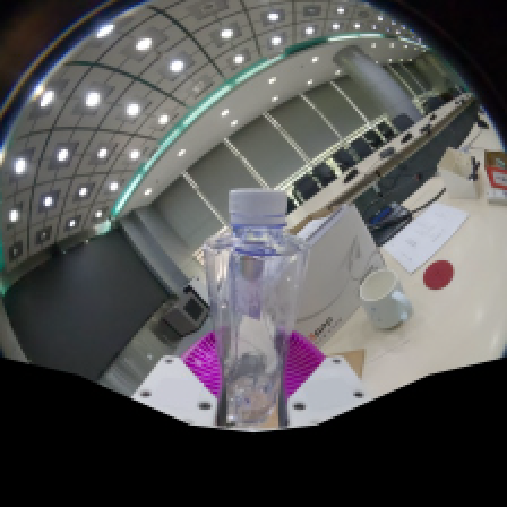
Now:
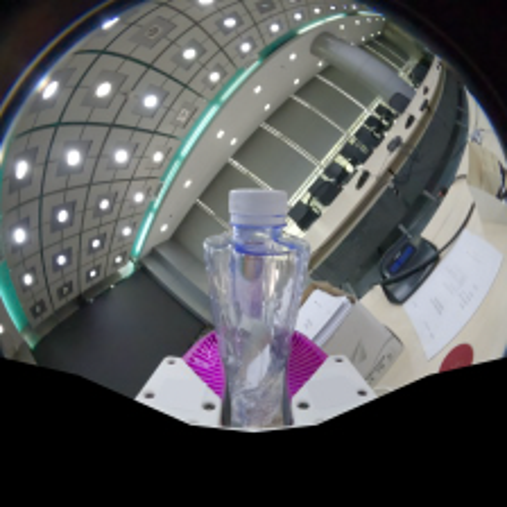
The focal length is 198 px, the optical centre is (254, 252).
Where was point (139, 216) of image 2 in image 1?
[129, 173]
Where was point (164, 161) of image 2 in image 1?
[167, 125]
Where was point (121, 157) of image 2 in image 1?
[132, 110]
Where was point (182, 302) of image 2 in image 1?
[151, 268]
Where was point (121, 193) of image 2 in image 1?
[120, 146]
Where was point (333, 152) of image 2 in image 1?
[326, 154]
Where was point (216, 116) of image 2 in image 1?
[226, 95]
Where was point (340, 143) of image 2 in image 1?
[334, 148]
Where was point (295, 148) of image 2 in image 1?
[290, 142]
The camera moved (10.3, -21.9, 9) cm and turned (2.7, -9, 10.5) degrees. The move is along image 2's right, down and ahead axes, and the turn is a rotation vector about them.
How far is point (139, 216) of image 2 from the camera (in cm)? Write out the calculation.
In image 1: (129, 173)
Lens distortion: too large to triangulate
Estimated depth ~ 308.9 cm
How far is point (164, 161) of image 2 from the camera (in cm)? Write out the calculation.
In image 1: (167, 125)
Lens distortion: too large to triangulate
Estimated depth ~ 261.9 cm
